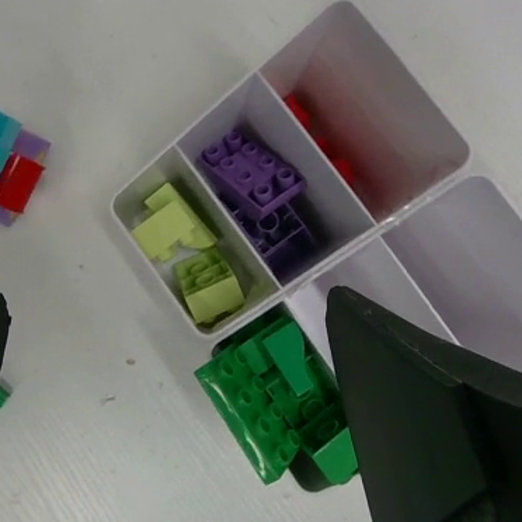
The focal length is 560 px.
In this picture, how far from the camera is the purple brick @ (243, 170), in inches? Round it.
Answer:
12 in.
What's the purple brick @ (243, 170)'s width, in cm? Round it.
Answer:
4 cm.
